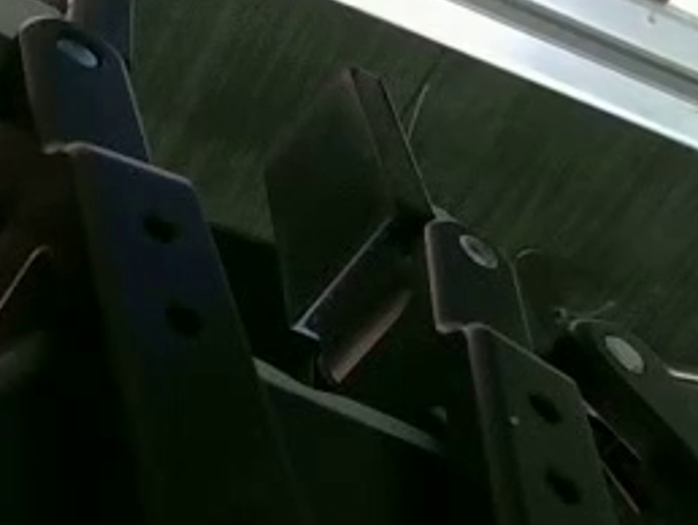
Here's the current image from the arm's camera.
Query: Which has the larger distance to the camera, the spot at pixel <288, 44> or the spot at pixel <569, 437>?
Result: Checking the spot at pixel <288, 44> against the spot at pixel <569, 437>, the farther from the camera turns out to be the spot at pixel <288, 44>.
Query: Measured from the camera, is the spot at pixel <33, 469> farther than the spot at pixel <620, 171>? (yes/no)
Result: No.
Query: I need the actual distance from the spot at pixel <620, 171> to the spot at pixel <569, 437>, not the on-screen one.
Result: The estimated distance from the spot at pixel <569, 437> to the spot at pixel <620, 171> is 127.9 cm.
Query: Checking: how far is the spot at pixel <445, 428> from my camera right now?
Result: The depth of the spot at pixel <445, 428> is 10.1 cm.
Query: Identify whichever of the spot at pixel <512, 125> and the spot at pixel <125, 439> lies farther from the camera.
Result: Comparing how far the spot at pixel <512, 125> and the spot at pixel <125, 439> are from the camera, the farther is the spot at pixel <512, 125>.
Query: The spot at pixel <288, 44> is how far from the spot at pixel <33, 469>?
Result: The vector from the spot at pixel <33, 469> to the spot at pixel <288, 44> has a length of 111.9 cm.
